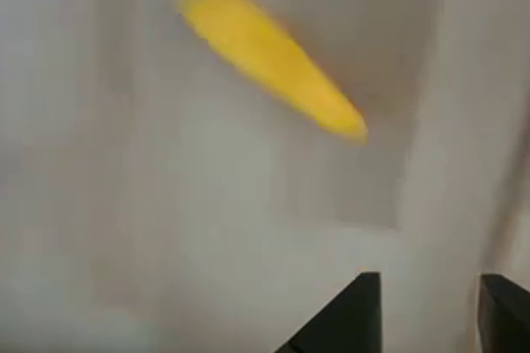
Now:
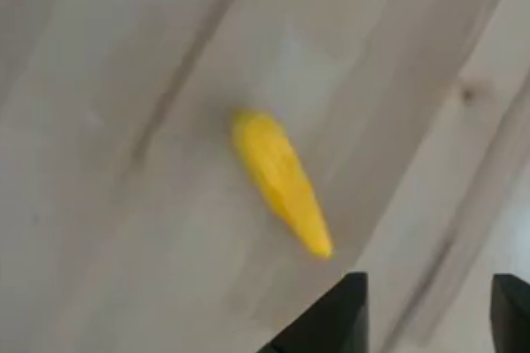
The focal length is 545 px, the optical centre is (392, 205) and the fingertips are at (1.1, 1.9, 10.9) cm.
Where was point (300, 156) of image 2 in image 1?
[281, 22]
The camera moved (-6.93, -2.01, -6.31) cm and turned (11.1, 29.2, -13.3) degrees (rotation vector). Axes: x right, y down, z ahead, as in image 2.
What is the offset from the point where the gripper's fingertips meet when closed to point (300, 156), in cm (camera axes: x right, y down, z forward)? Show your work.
Same point in image 1: (281, 22)
Lens distortion: small
Corrected for the turn = (281, 22) rotated by (-11.1, -29.2, 13.3) degrees = (-7, 43)
Parallax in x = -7 - 300 = -307 px
Pixels from centre = -7 - 392 = -399 px
Depth = (focal length * move right - pixels from centre * move ahead) / parallax = (545 * (-6.93) - (-399) * (-6.31)) / (-307) = (-3776.85 - 2517.69) / (-307) = -6294.54 / (-307) = 20.5 cm
Right of the camera = (x - centre x) * depth / focal length = (300 - 392) * 20.5 / 545 = -3.5 cm
Down from the camera = (y - centre y) * depth / focal length = (156 - 205) * 20.5 / 545 = -1.8 cm
Offset = (right, down, depth) - fingertips = (-3.5, -1.8, 20.5) - (1.1, 1.9, 10.9) = (-4.6, -3.7, 9.6) cm
Would the fingertips close on that exact spot? no
